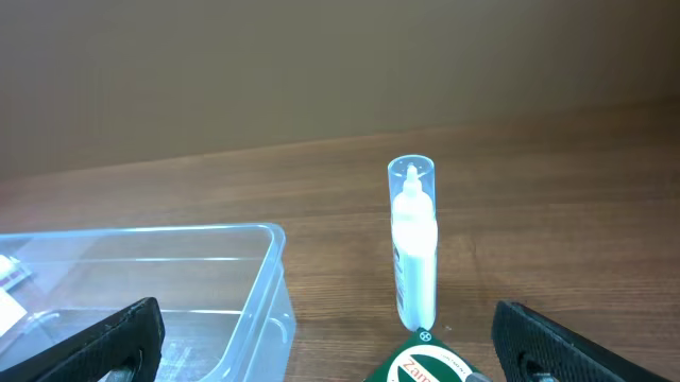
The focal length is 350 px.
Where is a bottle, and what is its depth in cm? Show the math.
Position in the image: (419, 306)
Opposite edges: (394, 243), (437, 241)
Span in the image = √((437 − 394)² + (243 − 241)²) = 43 px
Real span ≈ 2.8 cm
Depth = focal length × real span ÷ span in the image = 350 × 2.8 ÷ 43 = 22.8 cm
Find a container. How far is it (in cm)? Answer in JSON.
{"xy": [79, 274], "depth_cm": 32.4}
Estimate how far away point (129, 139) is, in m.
0.649
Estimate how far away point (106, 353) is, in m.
0.071
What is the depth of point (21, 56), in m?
0.577
